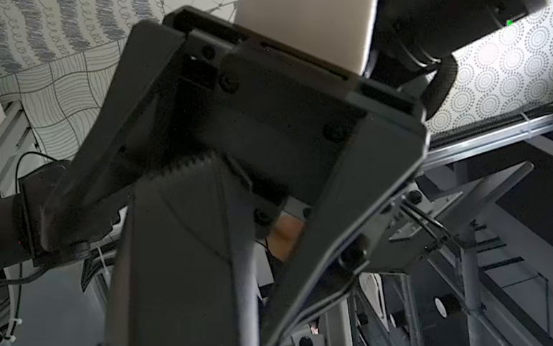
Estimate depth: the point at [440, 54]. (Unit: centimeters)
23.3 centimeters, roughly.
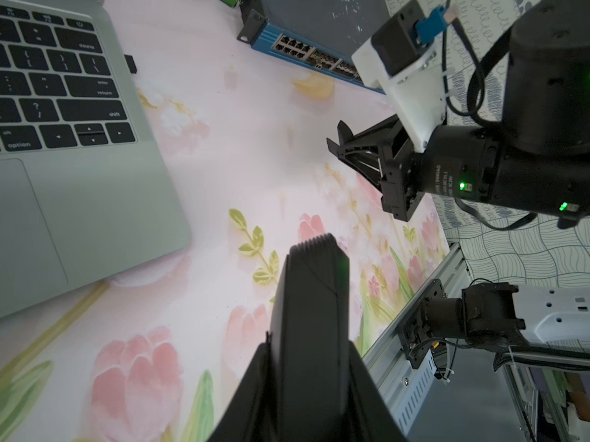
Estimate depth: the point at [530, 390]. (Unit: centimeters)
75.7 centimeters, roughly.
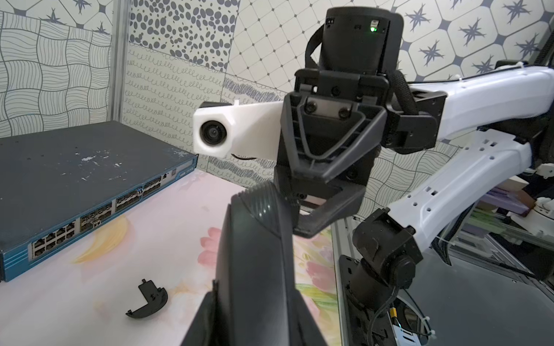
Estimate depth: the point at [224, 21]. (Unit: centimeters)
64.2 centimeters, roughly.
